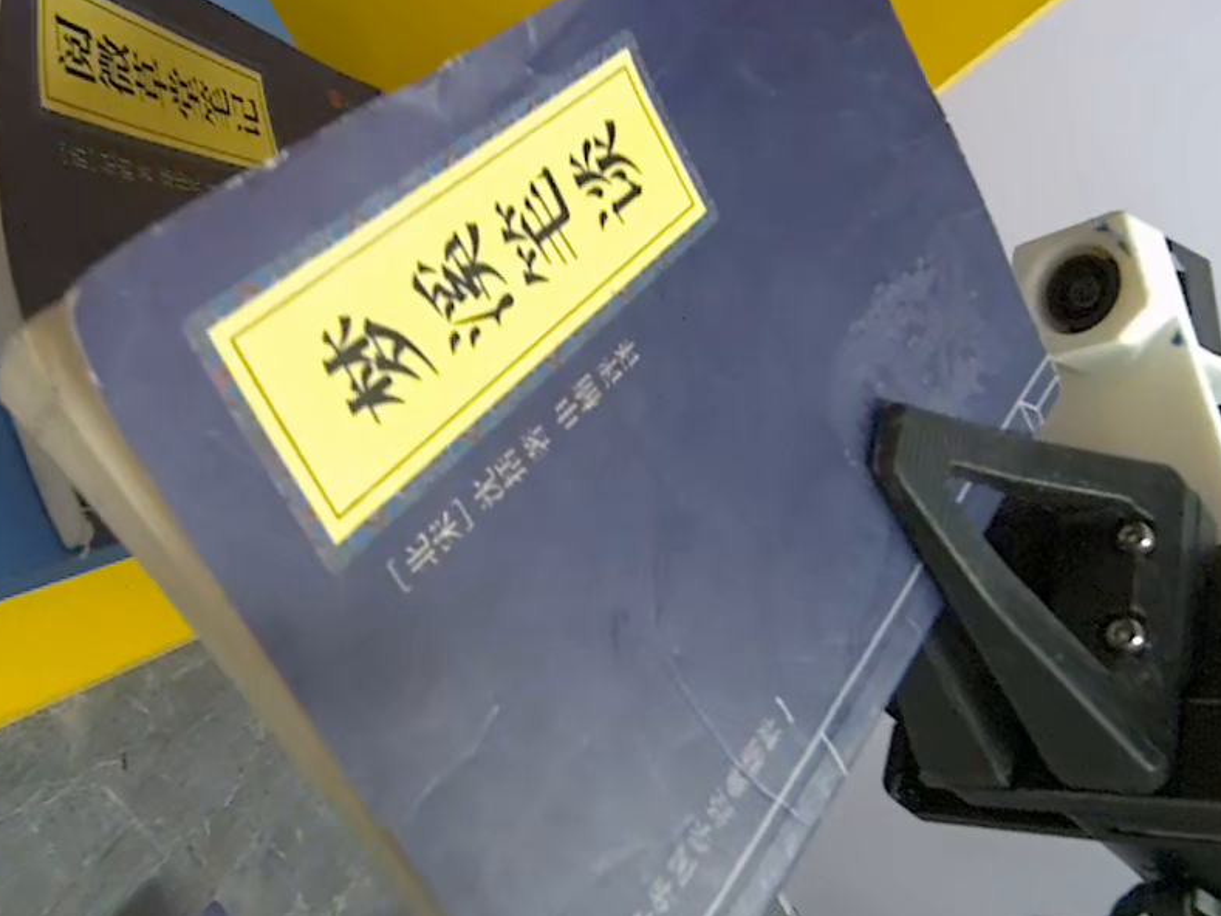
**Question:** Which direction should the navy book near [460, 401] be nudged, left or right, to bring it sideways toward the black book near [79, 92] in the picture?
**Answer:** Left

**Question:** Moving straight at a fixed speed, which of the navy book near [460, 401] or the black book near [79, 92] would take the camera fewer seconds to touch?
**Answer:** The navy book

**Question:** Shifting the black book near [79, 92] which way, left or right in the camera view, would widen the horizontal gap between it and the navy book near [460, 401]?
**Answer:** Left

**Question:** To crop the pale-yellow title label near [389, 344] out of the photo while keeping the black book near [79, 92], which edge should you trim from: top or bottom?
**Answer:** Bottom

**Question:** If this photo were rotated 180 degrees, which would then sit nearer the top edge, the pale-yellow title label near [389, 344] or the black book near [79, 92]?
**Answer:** The pale-yellow title label

